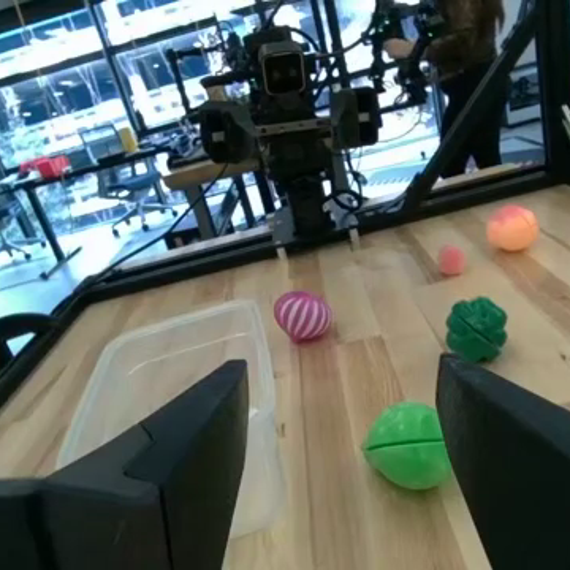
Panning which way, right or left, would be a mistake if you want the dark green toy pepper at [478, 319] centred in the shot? left
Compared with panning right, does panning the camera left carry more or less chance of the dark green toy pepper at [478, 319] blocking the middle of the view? less
